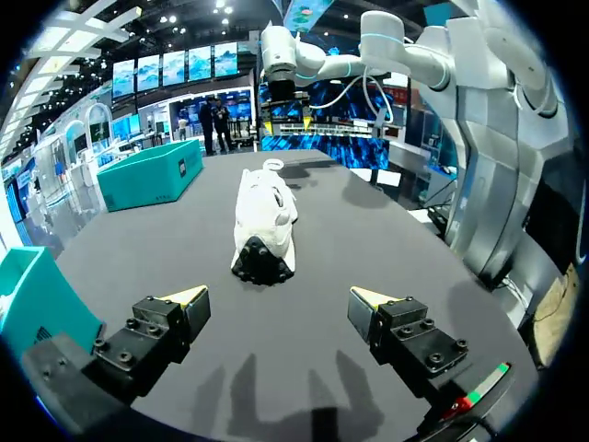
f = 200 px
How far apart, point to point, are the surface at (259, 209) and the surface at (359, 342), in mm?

188 millimetres.

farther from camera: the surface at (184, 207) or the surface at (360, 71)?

The surface at (360, 71).

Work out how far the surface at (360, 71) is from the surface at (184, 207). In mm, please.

813 millimetres.

